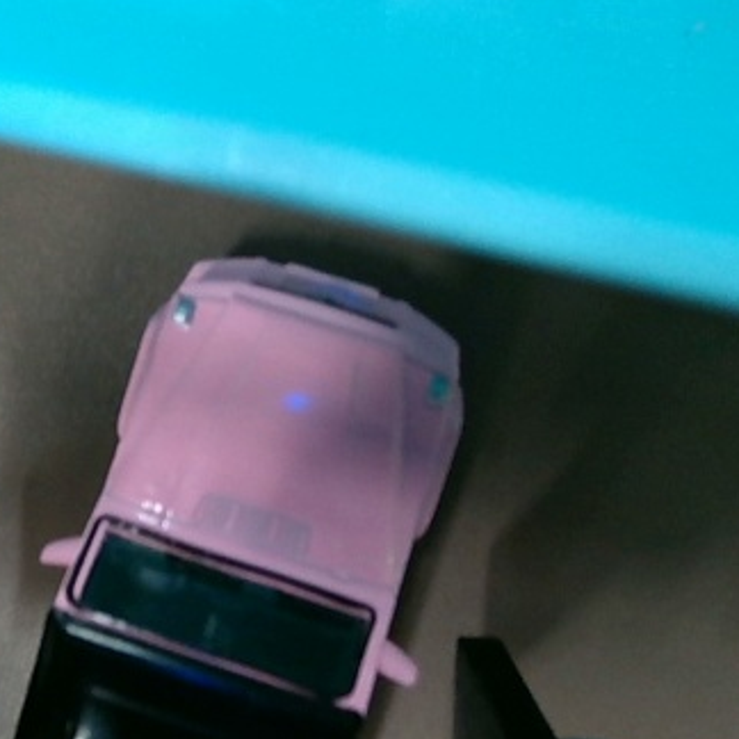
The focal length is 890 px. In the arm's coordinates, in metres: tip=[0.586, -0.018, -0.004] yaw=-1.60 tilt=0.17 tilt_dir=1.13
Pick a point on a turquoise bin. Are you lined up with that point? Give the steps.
Turquoise bin: at (646, 33)
Where the gripper would land: (205, 653)
Offset right in the picture ≈ 0.079 m
Offset up in the picture ≈ 0.110 m
Picture right, in the arm's axes = (cos(yaw), sin(yaw)) = (cos(-1.60), sin(-1.60)) = (-0.029, -1.000)
Picture up, in the arm's axes = (-sin(yaw), cos(yaw)) = (1.000, -0.029)
Move = offset right * picture right + offset up * picture up = 0.079 * (-0.029, -1.000) + 0.110 * (1.000, -0.029) = (0.108, -0.082) m
Target = tip + move = (0.586, -0.018) + (0.108, -0.082) = (0.694, -0.100) m
Length of the move = sqrt(0.108^2 + (-0.082)^2) = 0.136 m
Lined up (within 0.02 m)? 0.136 >= 0.02, so no
